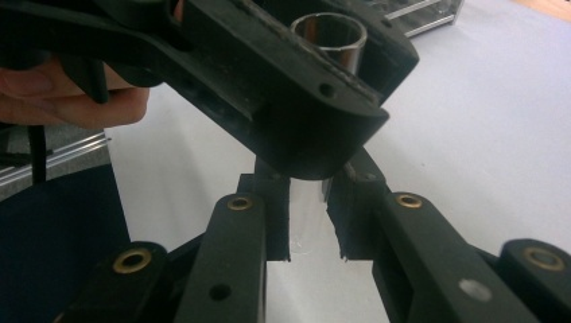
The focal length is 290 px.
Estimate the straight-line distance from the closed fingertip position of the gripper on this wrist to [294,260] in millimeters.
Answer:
91

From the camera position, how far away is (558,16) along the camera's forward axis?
14.78 inches

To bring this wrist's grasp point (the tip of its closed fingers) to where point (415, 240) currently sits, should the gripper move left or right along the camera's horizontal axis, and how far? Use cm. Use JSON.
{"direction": "right", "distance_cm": 1.8}

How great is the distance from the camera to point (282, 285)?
17.5cm

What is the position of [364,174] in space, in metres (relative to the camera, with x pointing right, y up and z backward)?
(0.022, -0.004, -0.080)

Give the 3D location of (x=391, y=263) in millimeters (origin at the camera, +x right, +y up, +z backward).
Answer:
(26, -25, -72)

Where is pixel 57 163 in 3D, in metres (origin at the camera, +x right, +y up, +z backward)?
(-0.895, -0.009, -1.141)

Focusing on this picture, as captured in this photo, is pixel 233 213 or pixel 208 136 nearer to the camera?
pixel 233 213

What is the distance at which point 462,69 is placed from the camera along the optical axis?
29.1 centimetres

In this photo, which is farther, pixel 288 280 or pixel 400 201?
pixel 288 280

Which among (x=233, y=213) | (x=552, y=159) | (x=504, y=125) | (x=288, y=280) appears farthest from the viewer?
(x=504, y=125)

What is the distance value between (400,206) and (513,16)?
411 mm

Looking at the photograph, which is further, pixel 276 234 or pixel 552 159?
pixel 552 159

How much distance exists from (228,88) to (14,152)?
160.0 cm

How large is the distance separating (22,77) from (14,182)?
1.362 meters

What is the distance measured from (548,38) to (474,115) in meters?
0.164

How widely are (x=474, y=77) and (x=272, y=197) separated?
0.291 metres

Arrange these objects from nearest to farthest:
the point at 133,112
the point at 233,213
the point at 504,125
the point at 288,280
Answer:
the point at 233,213 < the point at 133,112 < the point at 288,280 < the point at 504,125

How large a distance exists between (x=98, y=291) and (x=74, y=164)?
4.381ft

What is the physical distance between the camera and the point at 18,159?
1.149 meters

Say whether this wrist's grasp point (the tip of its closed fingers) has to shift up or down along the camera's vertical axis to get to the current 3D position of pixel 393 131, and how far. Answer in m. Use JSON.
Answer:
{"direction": "up", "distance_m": 0.032}

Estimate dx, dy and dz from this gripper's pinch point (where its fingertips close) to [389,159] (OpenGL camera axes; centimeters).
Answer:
(7.3, 0.8, -11.5)

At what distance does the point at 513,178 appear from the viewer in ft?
0.692

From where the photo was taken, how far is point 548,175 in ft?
0.690

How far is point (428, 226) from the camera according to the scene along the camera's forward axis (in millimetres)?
65

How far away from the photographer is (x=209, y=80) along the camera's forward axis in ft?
0.210

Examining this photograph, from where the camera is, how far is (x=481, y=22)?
1.121ft
